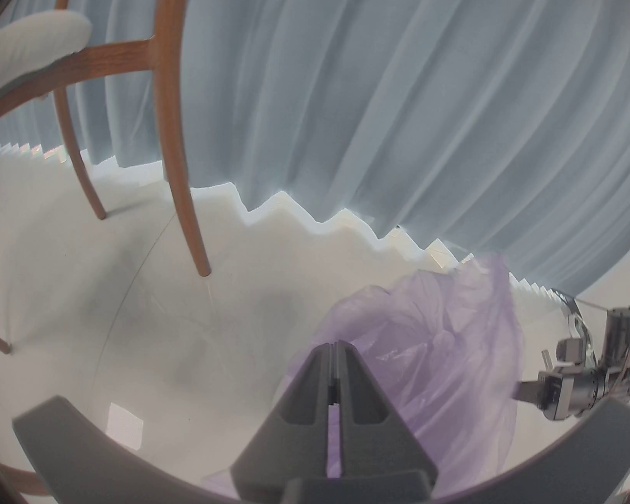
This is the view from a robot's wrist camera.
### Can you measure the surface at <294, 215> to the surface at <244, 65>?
40 cm

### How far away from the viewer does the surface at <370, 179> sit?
51 cm

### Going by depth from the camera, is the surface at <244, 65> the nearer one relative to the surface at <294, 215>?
yes

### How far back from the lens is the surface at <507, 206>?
46 cm

